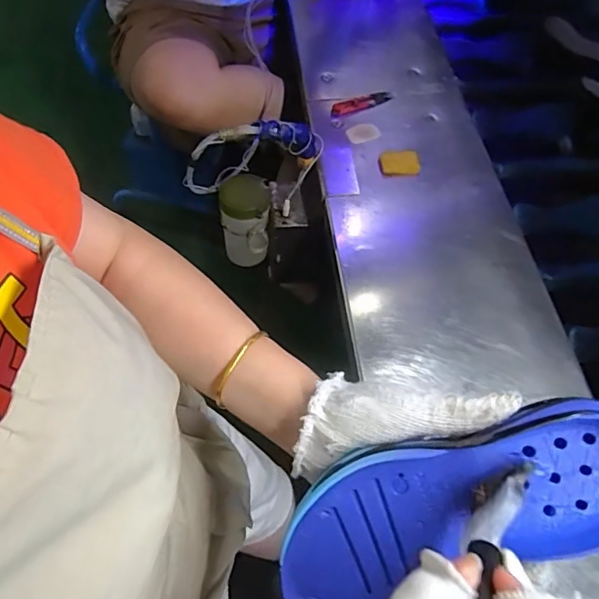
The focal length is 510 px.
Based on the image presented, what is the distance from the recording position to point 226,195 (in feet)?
2.35

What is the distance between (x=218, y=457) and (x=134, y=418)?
23.2 centimetres

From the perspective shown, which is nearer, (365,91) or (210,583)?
(210,583)

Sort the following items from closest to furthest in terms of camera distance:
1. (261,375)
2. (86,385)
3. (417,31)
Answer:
(86,385)
(261,375)
(417,31)

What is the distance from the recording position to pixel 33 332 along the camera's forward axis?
192 mm

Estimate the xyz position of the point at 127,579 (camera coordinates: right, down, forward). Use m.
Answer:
(-0.079, 0.128, 0.232)

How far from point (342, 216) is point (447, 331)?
205 millimetres

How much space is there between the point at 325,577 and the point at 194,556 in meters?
0.12

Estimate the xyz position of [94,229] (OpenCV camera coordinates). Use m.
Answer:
(-0.143, -0.049, 0.336)

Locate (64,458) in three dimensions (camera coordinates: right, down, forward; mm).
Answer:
(-90, 61, 189)

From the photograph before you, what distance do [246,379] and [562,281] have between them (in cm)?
52.9

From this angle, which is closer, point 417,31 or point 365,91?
point 365,91

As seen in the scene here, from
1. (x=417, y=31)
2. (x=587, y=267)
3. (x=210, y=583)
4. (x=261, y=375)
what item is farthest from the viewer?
(x=417, y=31)

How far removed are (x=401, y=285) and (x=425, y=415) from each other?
1.109 feet

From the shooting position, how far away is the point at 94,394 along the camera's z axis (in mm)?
202

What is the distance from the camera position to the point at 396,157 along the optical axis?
0.70 m

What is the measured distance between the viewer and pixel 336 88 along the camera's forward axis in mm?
794

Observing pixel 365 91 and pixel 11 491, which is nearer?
pixel 11 491

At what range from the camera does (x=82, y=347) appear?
0.21 metres

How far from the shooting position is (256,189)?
2.372ft

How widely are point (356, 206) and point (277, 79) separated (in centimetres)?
34.6

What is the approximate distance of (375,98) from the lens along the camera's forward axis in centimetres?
78.7

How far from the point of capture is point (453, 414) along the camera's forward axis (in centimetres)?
30.4
